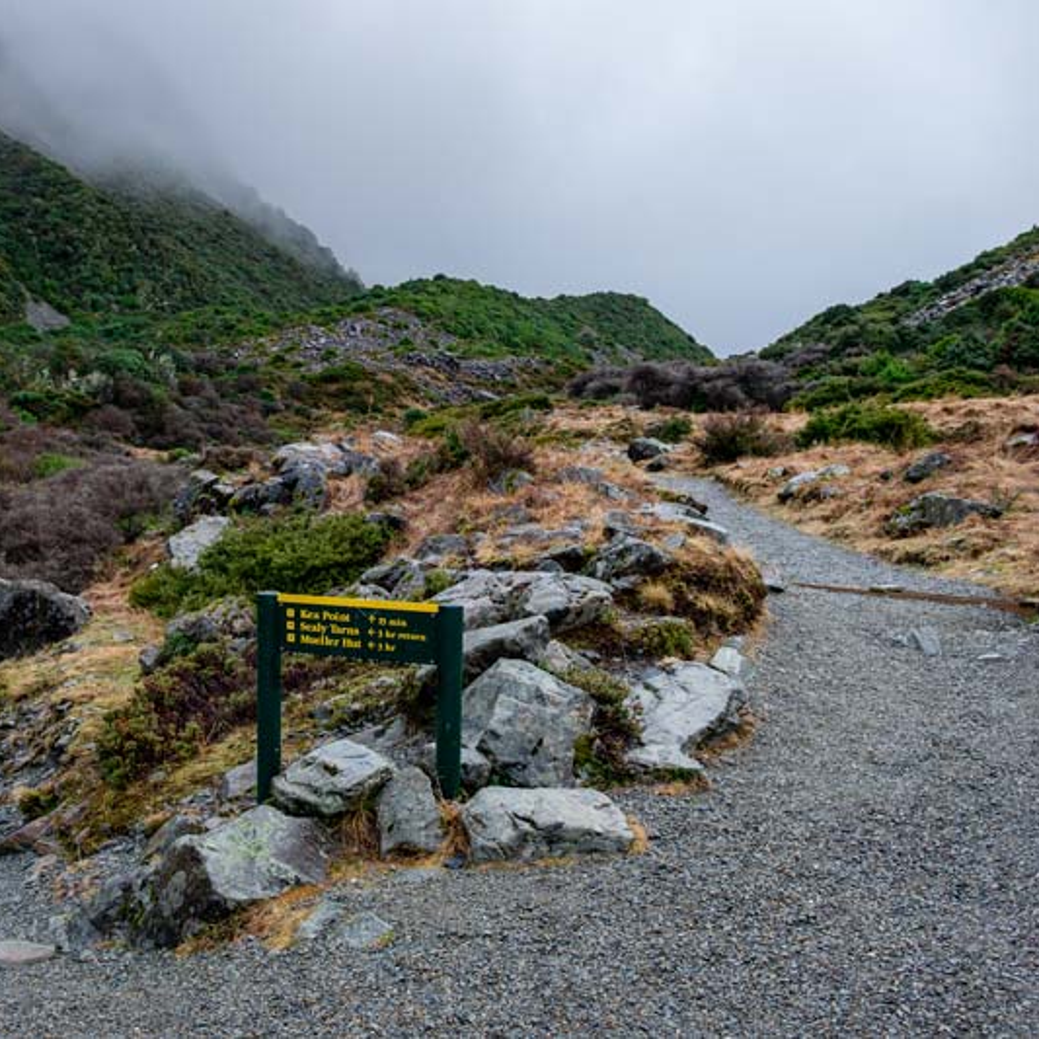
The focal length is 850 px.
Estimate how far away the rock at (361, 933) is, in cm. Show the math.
Opposite edges: (337, 931), (393, 931)
Actual size ≈ 25.8 cm
Size in pixels = 393 − 337 = 56 px
Distance from the camera = focal length × actual size / size in pixels = 850 × 25.8 / 56 = 391.6 cm
